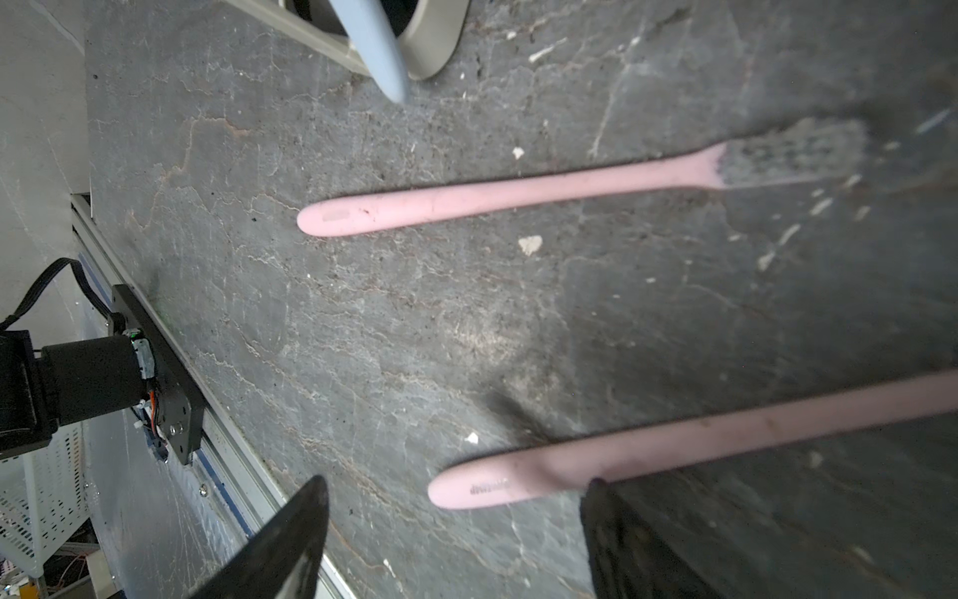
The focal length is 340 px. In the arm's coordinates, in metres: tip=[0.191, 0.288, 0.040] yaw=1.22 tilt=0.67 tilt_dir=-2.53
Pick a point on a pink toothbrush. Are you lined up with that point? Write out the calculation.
Pink toothbrush: pixel (524, 475)
Where the gripper would land if lowered straight down: (508, 446)
Gap right in the picture ~ 0.007 m
Gap up in the picture ~ -0.007 m
Picture right, in the arm's axes = (cos(yaw), sin(yaw)) = (cos(1.22), sin(1.22)) = (0.344, 0.939)
Picture up, in the arm's axes = (-sin(yaw), cos(yaw)) = (-0.939, 0.344)
Move = gap right * picture right + gap up * picture up = 0.007 * (0.344, 0.939) + (-0.007) * (-0.939, 0.344) = (0.009, 0.004) m
Target = tip + move = (0.191, 0.288) + (0.009, 0.004) = (0.200, 0.292) m
Length of the move = sqrt(0.009**2 + 0.004**2) = 0.010 m
Lined up (within 0.02 m)? 0.010 < 0.02, so yes
